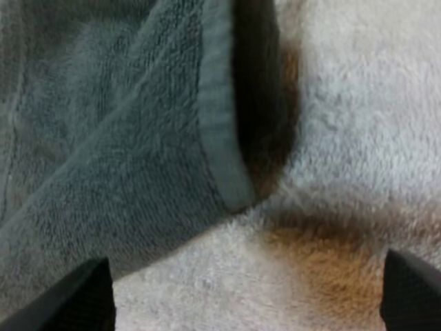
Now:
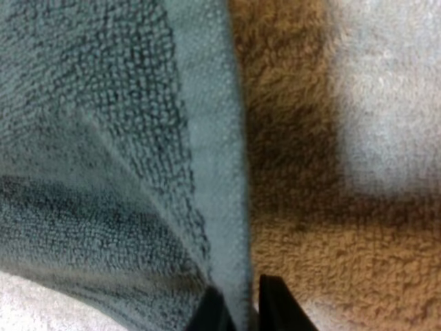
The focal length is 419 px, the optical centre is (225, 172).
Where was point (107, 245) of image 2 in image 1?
out of view
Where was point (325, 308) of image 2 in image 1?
out of view
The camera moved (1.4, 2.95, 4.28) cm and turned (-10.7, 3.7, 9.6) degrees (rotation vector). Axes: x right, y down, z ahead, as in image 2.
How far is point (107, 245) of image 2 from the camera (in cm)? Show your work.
In image 1: out of view, so can't triangulate
Depth by eye ≈ 16.2 cm
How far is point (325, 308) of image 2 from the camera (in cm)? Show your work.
In image 1: out of view, so can't triangulate
Depth by eye ≈ 15.2 cm
